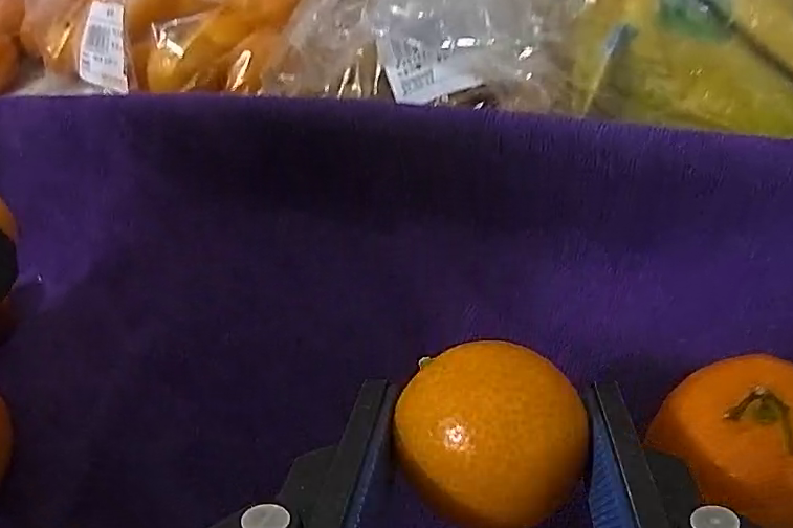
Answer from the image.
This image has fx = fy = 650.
Query: Which appears later when sweeping across the photo from right to left, the round orange at pixel (491, 427) or the large orange at pixel (753, 422)?
Result: The round orange
Query: If you cut out the round orange at pixel (491, 427) and the large orange at pixel (753, 422) and pasted them in a row reversing their left-to-right order, which would be leftmost, the large orange at pixel (753, 422) or the round orange at pixel (491, 427)?
Result: The large orange
